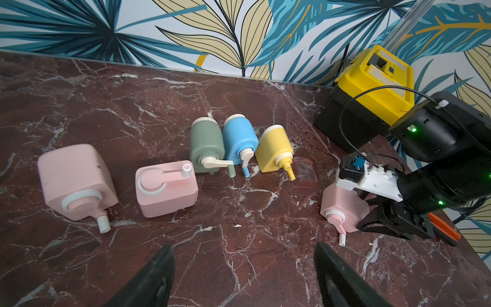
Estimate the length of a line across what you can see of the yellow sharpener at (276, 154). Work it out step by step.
True size: about 8.3 cm
Edge pixels: (257, 161), (293, 149)
Size in the image = sqrt((293 - 257)^2 + (161 - 149)^2) = 38 px
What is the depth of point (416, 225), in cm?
25.3
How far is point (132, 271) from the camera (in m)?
0.232
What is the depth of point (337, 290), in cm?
7.5
